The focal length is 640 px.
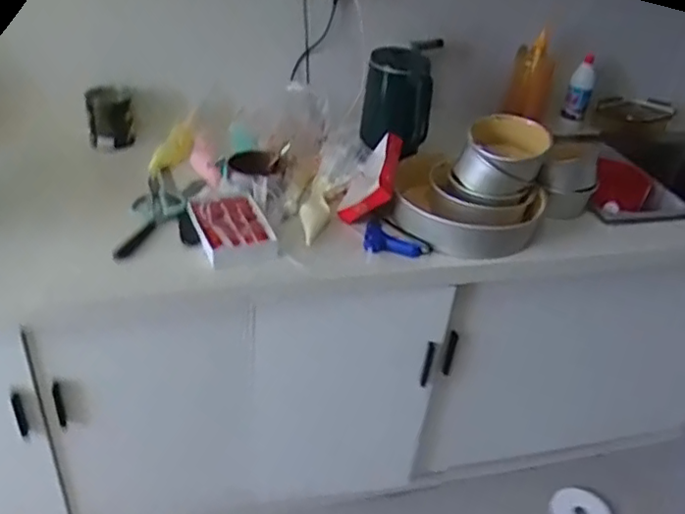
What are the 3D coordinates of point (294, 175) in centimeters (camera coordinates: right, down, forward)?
(-10.4, -17.8, 140.1)

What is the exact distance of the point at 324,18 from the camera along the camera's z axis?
1407 millimetres

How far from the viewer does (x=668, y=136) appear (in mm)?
1933

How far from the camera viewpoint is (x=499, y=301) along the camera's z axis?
1.36 metres

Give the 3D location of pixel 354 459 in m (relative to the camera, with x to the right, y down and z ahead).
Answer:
(0.030, 0.500, 1.589)

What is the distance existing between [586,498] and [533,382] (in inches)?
16.27

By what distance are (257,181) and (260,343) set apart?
0.34m

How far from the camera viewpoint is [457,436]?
67.29 inches

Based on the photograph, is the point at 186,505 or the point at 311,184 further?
the point at 186,505

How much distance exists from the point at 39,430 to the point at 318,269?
0.60 m

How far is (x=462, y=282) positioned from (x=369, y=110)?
443 mm

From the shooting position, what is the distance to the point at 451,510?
181.6 centimetres

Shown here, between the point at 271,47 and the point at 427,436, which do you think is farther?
the point at 427,436

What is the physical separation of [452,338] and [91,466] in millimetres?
851

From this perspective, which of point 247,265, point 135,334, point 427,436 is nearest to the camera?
point 247,265

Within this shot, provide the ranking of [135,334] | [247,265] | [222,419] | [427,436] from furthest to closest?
1. [427,436]
2. [222,419]
3. [135,334]
4. [247,265]

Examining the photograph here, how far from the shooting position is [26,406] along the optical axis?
117.3 centimetres

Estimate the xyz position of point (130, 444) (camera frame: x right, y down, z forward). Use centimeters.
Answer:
(-47.7, 42.2, 144.5)

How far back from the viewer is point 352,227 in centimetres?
127.9

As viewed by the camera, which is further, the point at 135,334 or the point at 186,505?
the point at 186,505

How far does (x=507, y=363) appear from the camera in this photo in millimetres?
1586

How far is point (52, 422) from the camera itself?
1192mm

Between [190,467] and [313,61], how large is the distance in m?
0.98
